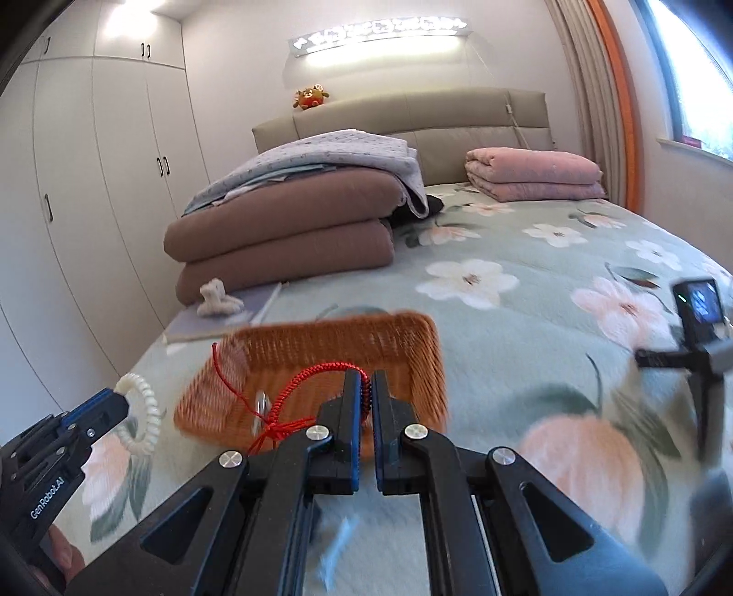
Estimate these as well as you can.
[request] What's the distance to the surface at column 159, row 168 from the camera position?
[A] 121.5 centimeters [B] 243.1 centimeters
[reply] [A]
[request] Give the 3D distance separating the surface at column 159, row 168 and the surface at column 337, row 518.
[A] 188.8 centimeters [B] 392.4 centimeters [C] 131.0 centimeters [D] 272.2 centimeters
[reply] [A]
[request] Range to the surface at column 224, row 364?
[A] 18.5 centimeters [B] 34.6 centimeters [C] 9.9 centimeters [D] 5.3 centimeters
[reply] [B]
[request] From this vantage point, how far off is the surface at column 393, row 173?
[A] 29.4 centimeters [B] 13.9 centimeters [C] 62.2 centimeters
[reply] [C]
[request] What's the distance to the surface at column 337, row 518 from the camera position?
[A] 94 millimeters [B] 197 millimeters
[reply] [B]
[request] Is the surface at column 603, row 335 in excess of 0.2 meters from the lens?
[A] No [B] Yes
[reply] [B]
